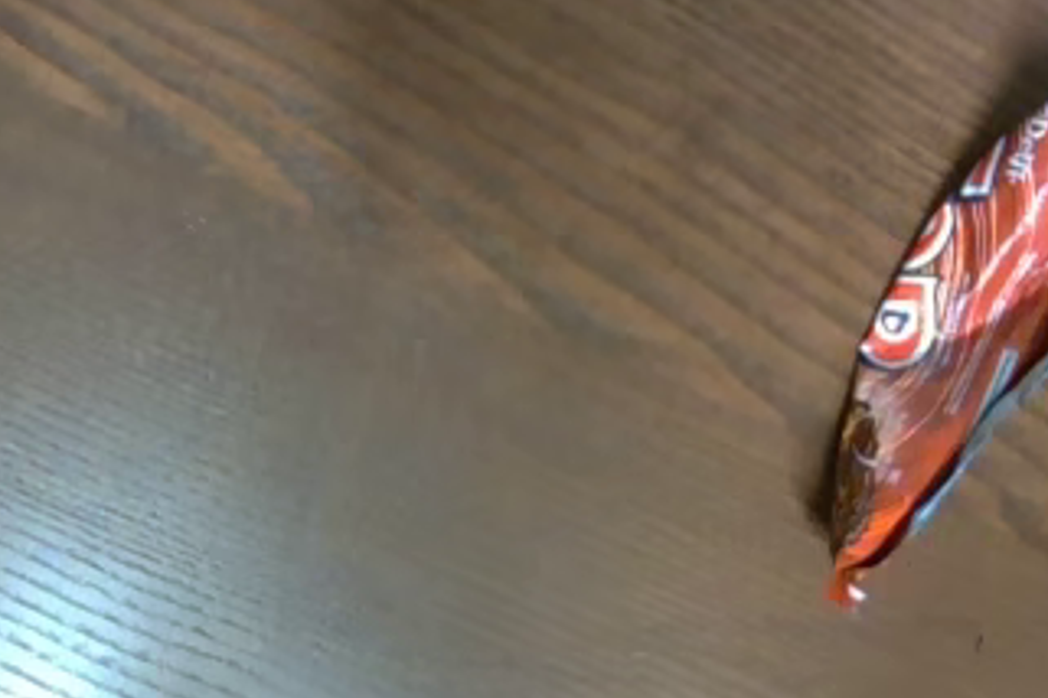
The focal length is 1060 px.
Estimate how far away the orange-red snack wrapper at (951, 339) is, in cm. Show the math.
Real size: about 5.2 cm
Opposite edges: (888, 285), (1022, 399)
Size in pixels = sqrt((1022 - 888)^2 + (399 - 285)^2) = 176 px
Distance = focal length * real size / size in pixels = 1060 * 5.2 / 176 = 31.3 cm
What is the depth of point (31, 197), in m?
0.302
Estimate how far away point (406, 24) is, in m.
0.310
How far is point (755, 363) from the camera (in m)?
0.331
